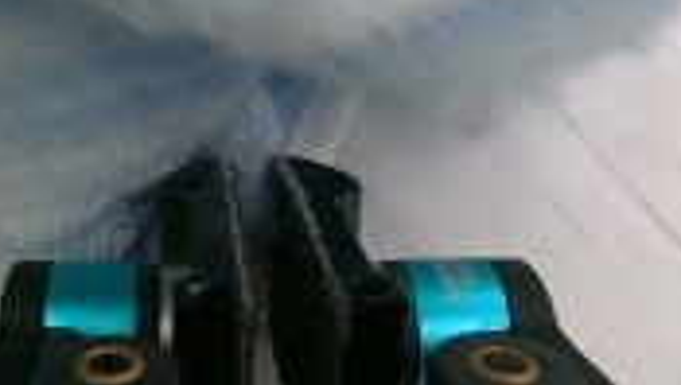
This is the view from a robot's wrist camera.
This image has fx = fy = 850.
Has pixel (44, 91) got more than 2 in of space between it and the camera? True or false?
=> true
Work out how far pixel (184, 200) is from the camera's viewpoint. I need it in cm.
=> 10
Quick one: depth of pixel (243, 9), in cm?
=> 9
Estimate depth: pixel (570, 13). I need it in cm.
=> 10
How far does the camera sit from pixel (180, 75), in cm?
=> 10
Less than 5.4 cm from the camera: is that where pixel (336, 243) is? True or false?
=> false
